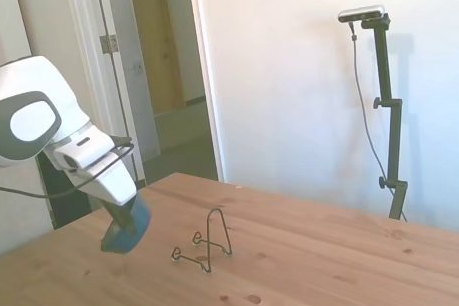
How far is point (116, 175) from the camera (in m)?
0.60
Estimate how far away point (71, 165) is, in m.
0.60
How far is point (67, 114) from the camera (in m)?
0.60
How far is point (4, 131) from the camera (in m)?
0.51
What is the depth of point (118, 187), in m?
0.60
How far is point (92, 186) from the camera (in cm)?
65.0
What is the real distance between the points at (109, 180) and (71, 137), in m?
0.09
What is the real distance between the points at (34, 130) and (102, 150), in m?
0.10
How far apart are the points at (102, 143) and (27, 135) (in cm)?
10.5
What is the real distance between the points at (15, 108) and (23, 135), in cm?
3.7
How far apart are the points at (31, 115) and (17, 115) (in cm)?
1.9
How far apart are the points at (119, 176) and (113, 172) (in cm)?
1.1
